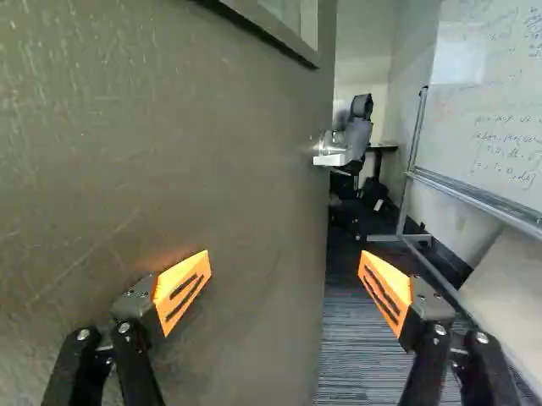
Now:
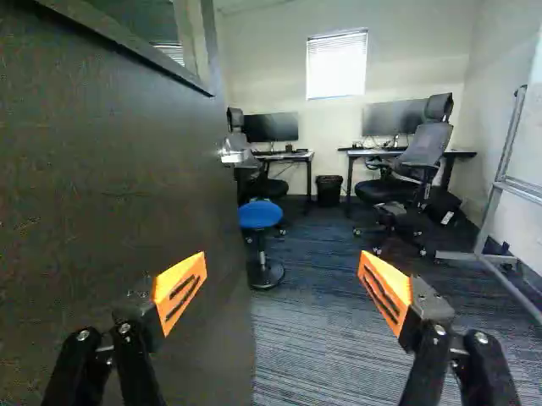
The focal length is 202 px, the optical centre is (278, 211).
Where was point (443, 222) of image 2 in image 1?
[375, 208]
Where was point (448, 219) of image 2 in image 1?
[379, 206]
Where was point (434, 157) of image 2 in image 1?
[360, 152]
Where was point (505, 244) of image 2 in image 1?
[422, 224]
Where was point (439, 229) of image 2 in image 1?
[371, 215]
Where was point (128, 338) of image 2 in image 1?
on the gripper
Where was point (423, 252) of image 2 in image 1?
[357, 237]
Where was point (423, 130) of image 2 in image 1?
[351, 128]
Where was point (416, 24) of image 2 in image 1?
[344, 27]
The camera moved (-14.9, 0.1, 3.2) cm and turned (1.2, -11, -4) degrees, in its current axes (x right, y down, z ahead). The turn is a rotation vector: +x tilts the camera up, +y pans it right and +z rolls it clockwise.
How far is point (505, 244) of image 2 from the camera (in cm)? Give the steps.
Same point in image 1: (422, 224)
Lens distortion: too large to triangulate
Depth by eye ≈ 158.9 cm
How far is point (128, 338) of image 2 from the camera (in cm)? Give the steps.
Same point in image 1: it moves with the camera, so can't triangulate
Depth by eye ≈ 9.8 cm
